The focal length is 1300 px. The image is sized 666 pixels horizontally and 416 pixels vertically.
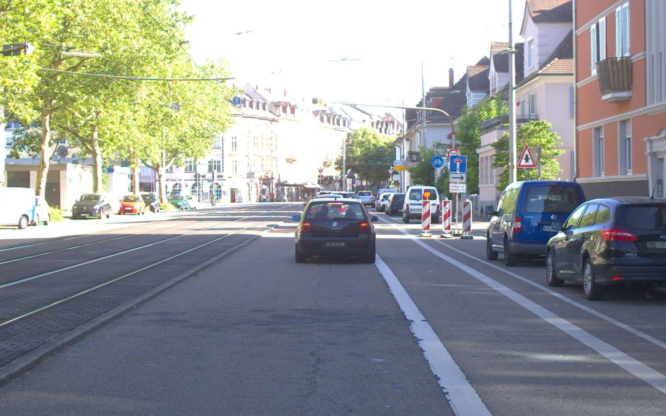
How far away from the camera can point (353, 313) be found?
16329 millimetres

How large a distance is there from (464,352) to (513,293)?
7674 millimetres

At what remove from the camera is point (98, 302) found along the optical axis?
16426 mm

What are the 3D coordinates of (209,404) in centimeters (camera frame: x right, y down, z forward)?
(-89, 141, 936)

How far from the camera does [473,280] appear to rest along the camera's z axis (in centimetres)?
2275

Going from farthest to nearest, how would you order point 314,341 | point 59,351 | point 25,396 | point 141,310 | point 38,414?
point 141,310 > point 314,341 > point 59,351 > point 25,396 > point 38,414

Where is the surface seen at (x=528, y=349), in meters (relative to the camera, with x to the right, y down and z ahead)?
(1.94, 1.40, 12.86)

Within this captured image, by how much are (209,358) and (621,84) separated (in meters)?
25.3

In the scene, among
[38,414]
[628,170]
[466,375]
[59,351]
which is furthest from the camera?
[628,170]

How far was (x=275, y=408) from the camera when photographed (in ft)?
29.9

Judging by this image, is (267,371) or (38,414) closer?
(38,414)

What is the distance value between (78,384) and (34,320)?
13.1 ft

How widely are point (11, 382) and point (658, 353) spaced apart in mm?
6284

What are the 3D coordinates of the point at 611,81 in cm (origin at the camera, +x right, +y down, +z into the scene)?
(771, -348, 3583)

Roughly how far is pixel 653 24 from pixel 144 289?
19240mm

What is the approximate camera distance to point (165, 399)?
9499 millimetres

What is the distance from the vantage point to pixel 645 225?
17892 millimetres

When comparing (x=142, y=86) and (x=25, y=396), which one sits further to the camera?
(x=142, y=86)

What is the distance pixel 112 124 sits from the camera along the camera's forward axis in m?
74.0

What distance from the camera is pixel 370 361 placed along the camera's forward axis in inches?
463

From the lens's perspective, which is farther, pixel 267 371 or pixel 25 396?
pixel 267 371

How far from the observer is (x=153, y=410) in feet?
29.6

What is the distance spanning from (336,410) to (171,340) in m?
4.41
